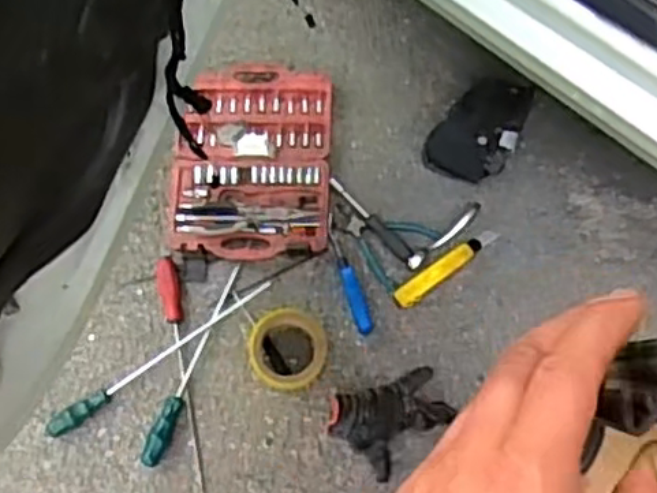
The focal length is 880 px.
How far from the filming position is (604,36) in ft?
3.393

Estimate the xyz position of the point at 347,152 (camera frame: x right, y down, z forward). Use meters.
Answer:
(0.029, -0.141, 1.318)

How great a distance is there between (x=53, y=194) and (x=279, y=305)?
54.8 cm

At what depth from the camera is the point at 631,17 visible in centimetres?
100.9

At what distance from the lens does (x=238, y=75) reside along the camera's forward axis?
4.360 ft

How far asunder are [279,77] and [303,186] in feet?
0.578

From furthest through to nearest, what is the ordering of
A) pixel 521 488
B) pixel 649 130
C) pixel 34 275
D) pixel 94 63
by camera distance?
pixel 649 130
pixel 34 275
pixel 94 63
pixel 521 488

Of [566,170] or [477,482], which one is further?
[566,170]

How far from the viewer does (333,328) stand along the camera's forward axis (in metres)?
1.253

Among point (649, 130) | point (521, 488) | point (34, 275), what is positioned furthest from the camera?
point (649, 130)

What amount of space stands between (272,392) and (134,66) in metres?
0.546

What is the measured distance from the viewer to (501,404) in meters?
0.297

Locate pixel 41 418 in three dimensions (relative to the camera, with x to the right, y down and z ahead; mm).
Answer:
(-401, 241, 1240)

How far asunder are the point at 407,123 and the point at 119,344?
53.1 cm

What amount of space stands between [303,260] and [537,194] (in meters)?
0.354

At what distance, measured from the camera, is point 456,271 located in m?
1.258

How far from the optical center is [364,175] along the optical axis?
1.300m

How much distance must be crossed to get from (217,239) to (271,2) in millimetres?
392

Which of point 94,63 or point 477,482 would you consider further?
point 94,63

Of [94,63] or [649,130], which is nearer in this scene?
[94,63]

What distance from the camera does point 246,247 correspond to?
1268 millimetres

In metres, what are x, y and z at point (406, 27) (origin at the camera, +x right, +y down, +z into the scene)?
(0.120, -0.337, 1.361)

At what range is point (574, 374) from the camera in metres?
0.280
